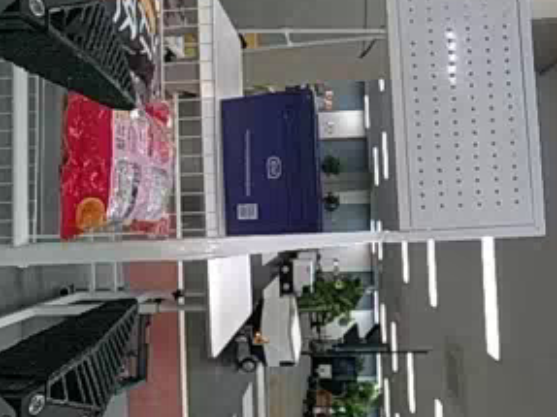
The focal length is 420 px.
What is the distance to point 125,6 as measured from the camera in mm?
443

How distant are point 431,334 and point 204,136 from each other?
6233 mm

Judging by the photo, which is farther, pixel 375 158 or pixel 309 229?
pixel 375 158

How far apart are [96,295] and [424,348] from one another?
643.9 cm

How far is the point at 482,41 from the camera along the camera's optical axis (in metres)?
0.57

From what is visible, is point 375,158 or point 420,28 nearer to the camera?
point 420,28

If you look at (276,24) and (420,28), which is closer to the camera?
(420,28)

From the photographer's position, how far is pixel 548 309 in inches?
116.99

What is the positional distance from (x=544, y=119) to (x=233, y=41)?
2369 millimetres

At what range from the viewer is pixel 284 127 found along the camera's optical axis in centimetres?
142.4

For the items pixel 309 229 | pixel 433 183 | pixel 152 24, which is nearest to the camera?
pixel 152 24

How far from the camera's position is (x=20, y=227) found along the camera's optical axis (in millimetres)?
378

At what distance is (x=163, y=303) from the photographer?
153.3 centimetres

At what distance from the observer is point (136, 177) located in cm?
44.5

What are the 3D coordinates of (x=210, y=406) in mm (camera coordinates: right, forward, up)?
(-481, 3039, -1411)

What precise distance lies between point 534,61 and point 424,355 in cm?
564.4

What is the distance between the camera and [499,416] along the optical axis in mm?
4000

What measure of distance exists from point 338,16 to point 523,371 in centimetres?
320.7

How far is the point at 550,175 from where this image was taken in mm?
2827

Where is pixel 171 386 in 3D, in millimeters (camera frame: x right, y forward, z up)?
(-600, 2419, -1009)

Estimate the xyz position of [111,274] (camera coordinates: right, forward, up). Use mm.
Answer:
(-801, 2069, -317)

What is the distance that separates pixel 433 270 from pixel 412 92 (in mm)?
6074

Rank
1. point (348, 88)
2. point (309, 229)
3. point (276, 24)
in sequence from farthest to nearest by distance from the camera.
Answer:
1. point (348, 88)
2. point (276, 24)
3. point (309, 229)
